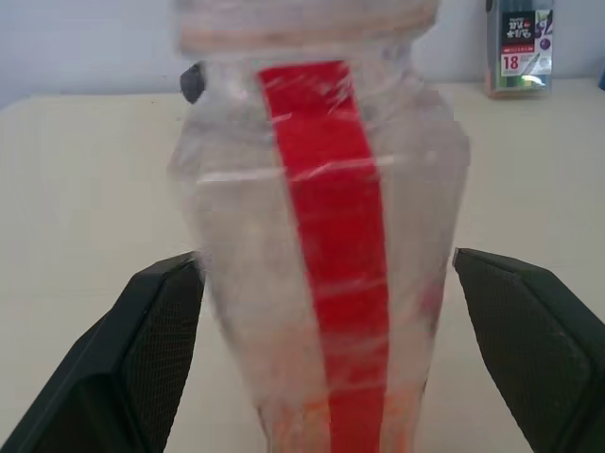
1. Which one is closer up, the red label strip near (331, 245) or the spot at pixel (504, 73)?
The red label strip near (331, 245)
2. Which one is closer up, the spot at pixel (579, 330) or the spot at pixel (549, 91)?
The spot at pixel (579, 330)
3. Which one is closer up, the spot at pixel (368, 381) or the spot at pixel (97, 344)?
The spot at pixel (97, 344)
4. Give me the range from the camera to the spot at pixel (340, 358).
8.0cm
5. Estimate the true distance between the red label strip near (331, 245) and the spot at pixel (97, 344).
4.3cm
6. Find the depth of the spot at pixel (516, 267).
8.0cm
